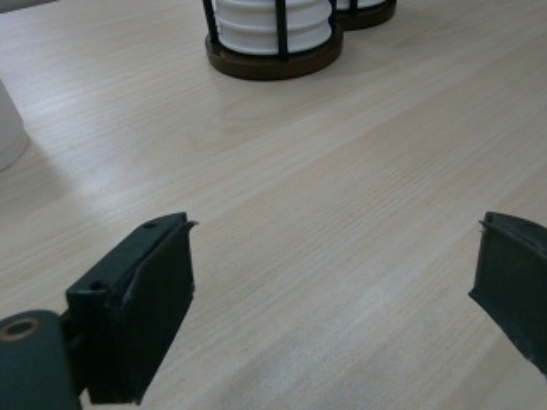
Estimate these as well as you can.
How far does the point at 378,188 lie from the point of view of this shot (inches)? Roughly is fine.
Approx. 7 in.
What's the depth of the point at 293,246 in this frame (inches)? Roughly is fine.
Approx. 6 in.
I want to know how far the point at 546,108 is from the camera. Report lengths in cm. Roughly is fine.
Approx. 22 cm.
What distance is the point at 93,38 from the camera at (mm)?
Approx. 343 mm.
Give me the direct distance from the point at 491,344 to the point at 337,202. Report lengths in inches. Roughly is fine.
Approx. 3 in.
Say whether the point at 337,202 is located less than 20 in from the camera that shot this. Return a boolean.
True
